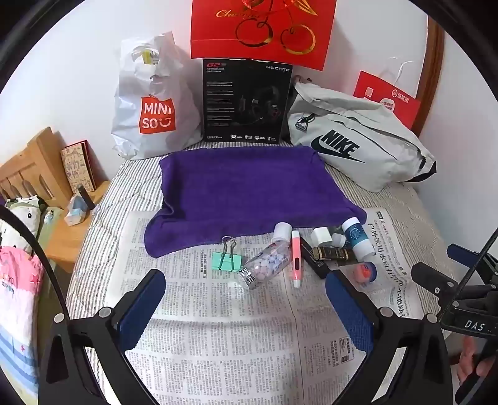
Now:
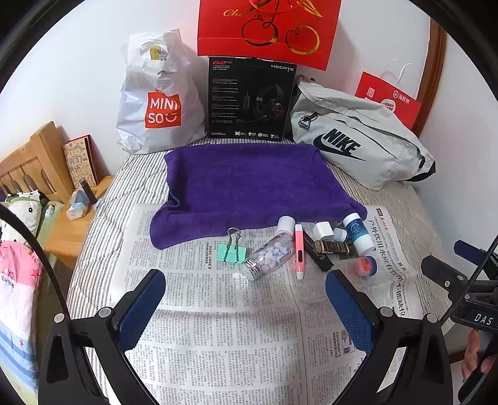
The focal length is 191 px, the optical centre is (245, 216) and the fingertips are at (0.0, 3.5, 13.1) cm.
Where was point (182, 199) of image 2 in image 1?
[176, 207]
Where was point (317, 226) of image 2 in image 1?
[315, 232]
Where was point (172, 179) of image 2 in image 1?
[167, 186]
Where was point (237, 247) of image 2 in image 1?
[232, 256]
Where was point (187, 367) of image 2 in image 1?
[183, 376]
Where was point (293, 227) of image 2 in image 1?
[289, 234]
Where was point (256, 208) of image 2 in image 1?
[253, 214]
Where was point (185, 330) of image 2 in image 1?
[180, 340]
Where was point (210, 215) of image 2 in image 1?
[205, 222]
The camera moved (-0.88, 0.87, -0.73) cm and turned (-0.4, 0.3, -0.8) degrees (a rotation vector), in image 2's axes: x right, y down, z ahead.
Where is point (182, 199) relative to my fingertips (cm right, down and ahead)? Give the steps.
Same point in image 1: (176, 207)
Lens distortion: small
With the camera's turn undone = (176, 207) rotated by (0.4, -0.3, 0.8) degrees = (175, 205)
Parallax in x = 175 - 182 = -7 px, too small to triangulate
Estimated depth ≈ 33.1 cm
Right of the camera ≈ -11.5 cm
Down from the camera ≈ -2.9 cm
Offset = (right, down, depth) - fingertips = (-11.5, -2.9, 33.1) - (0.0, 3.5, 13.1) = (-11.5, -6.4, 20.0) cm
Between the fingers? no
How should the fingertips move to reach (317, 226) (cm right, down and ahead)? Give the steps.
Same point in image 1: (315, 232)
Lens distortion: small
With the camera's turn undone = (315, 232) rotated by (0.4, -0.3, 0.8) degrees = (314, 232)
Parallax in y = 232 - 226 = 6 px, too small to triangulate
Estimated depth ≈ 30.5 cm
Right of the camera ≈ 12.0 cm
Down from the camera ≈ 1.8 cm
Offset = (right, down, depth) - fingertips = (12.0, 1.8, 30.5) - (0.0, 3.5, 13.1) = (12.0, -1.7, 17.4) cm
Between the fingers? no
